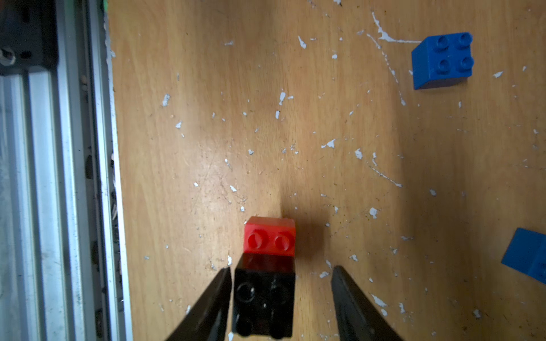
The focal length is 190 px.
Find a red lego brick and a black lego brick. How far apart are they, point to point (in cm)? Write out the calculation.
Red lego brick: at (269, 239), depth ≈ 11.1 cm
Black lego brick: at (264, 298), depth ≈ 8.9 cm
Gap across the image ≈ 1.9 cm
Depth gap = 11.1 − 8.9 = 2.2 cm
Distance = √(gap across the image² + depth gap²) = √(1.9² + 2.2²) = 2.9 cm
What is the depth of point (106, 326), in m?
0.205
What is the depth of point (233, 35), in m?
0.174
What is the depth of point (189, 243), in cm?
17.8
